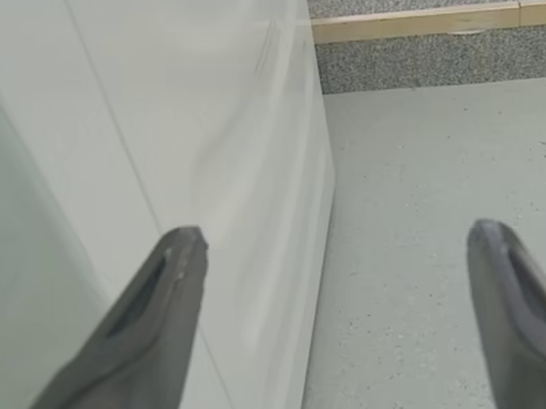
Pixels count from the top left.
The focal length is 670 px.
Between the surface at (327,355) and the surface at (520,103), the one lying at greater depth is the surface at (520,103).
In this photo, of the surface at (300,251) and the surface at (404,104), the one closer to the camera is the surface at (300,251).
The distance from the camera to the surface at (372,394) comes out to 59.1 centimetres.
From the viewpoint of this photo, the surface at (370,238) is 72.4 centimetres away.
